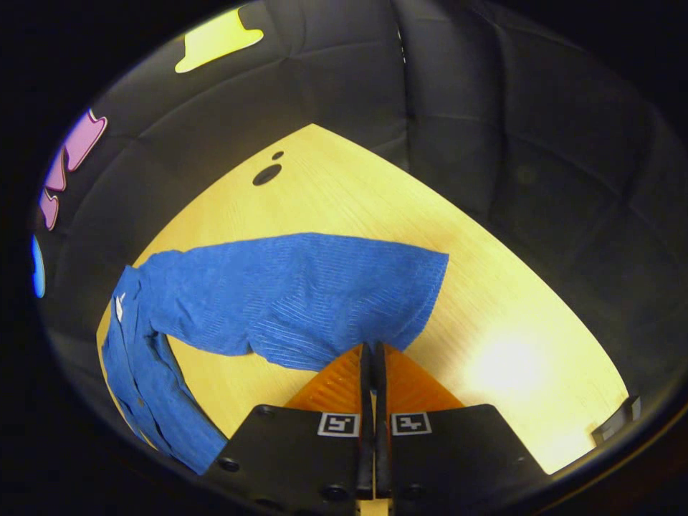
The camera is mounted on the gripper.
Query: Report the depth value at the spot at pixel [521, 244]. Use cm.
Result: 50cm or so.
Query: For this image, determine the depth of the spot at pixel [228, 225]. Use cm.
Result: The spot at pixel [228, 225] sits about 31cm away.
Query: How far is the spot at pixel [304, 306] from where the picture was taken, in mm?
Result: It's 195mm away.
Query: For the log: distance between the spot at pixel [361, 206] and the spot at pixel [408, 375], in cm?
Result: That's roughly 19cm.
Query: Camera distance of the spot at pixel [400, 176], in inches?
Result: 10in from the camera.
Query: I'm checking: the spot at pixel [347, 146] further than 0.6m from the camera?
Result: no
